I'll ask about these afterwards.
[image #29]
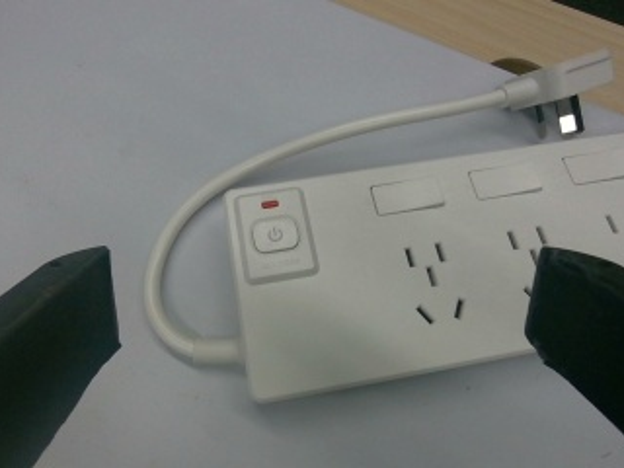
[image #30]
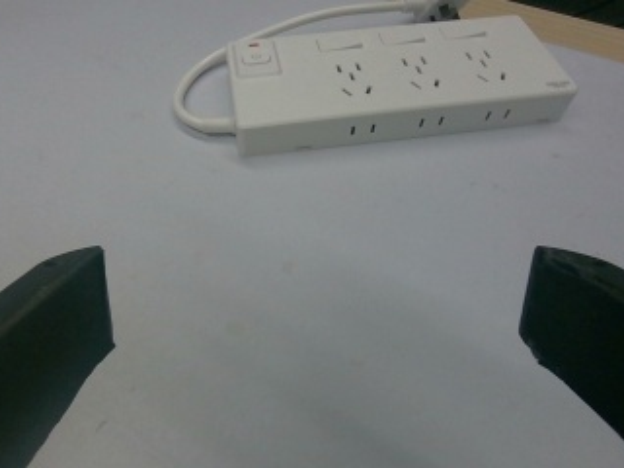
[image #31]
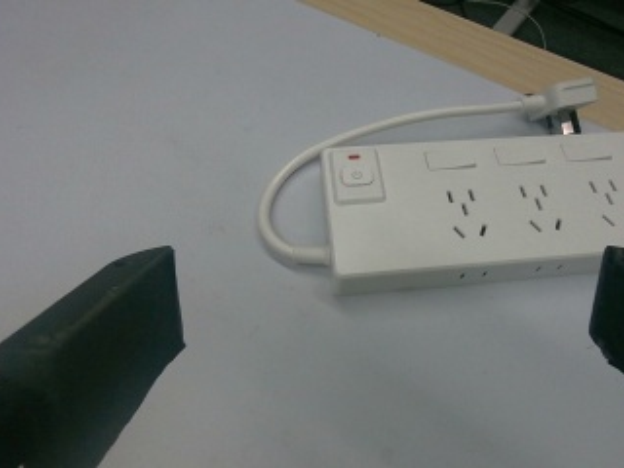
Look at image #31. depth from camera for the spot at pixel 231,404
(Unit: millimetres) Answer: 207
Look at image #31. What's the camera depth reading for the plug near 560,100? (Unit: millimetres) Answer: 260
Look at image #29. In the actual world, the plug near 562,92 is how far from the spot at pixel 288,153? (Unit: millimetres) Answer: 126
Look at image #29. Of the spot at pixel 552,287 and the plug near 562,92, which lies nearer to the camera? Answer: spot at pixel 552,287
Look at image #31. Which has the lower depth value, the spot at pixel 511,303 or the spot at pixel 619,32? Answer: spot at pixel 511,303
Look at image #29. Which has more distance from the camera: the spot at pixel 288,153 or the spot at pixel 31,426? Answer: spot at pixel 288,153
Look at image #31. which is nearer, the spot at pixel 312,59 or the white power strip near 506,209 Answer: white power strip near 506,209
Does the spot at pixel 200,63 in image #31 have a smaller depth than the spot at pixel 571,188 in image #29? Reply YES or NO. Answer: NO
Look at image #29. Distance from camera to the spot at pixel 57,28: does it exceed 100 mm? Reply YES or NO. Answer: YES
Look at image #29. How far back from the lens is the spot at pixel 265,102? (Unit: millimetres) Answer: 224
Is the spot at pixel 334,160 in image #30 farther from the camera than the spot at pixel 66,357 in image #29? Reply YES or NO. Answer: YES
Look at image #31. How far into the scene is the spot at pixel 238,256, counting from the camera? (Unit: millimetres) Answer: 247
